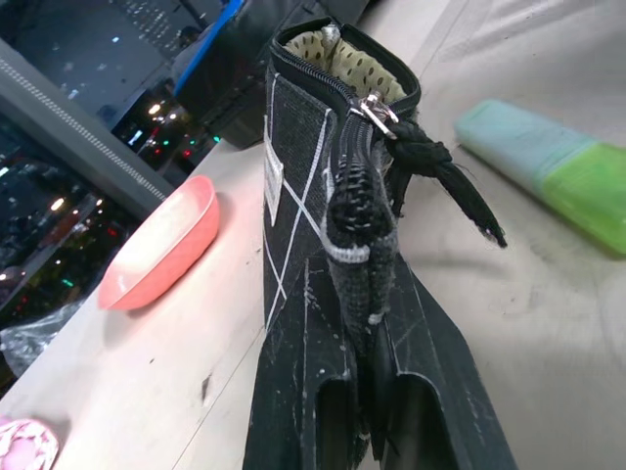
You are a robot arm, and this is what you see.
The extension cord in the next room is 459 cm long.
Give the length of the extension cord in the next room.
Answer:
The extension cord is 459 cm long.
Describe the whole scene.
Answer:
A black gripper holds a dark zippered fabric pouch with pale crossing lines over a light surface. A pink dish sits to the left, and a light blue and green object lies to the right. Behind them, city lights show through a window at night.
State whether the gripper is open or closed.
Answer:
The gripper is closed on the fabric item between its jaws.
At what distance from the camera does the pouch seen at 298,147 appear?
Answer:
12 centimetres
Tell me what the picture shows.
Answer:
The picture shows a gripper holding a dark zippered pouch above a pale surface, with a few colorful items around it and a night view through a window.
